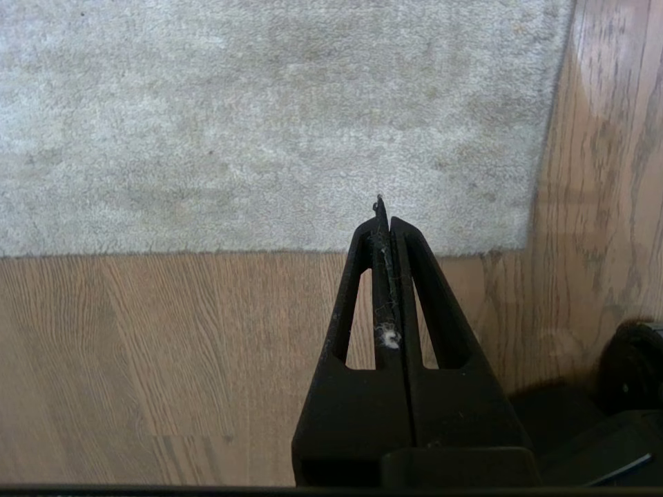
### What's the depth to the point at [114, 112]? Tell me briefly.
Roughly 448 millimeters.

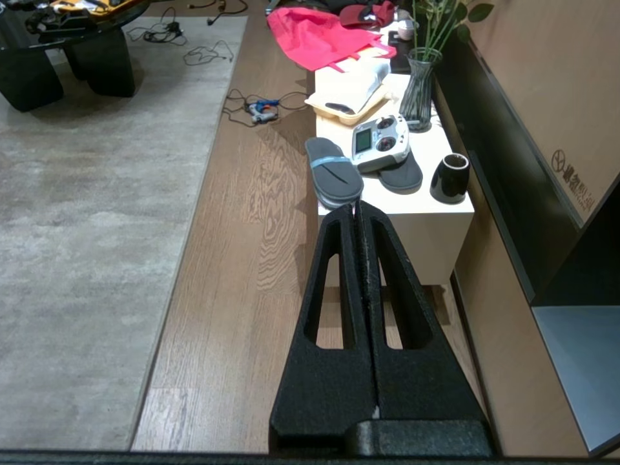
### What's the depth to the point at [40, 33]? Tell me briefly.
Roughly 1687 millimeters.

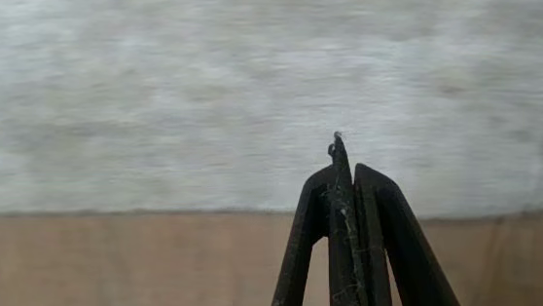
### What's the depth to the point at [272, 59]? Tell me briefly.
Roughly 457 millimeters.

